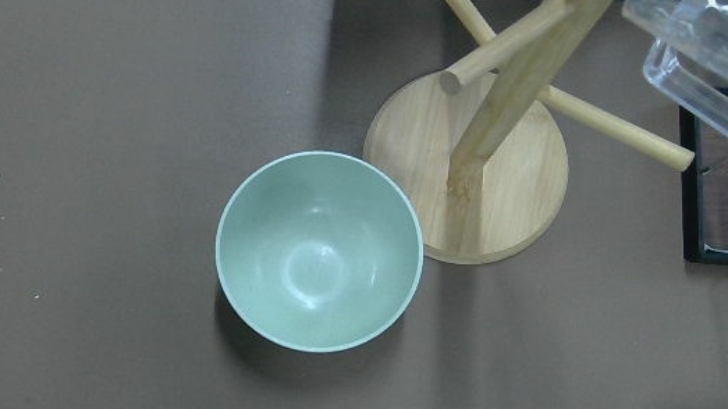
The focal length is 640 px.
- Verify: width of the green bowl > 9.6 centimetres?
1: Yes
2: No
- 1
- The green bowl — depth?
1: 45.8 centimetres
2: 26.5 centimetres
- 1
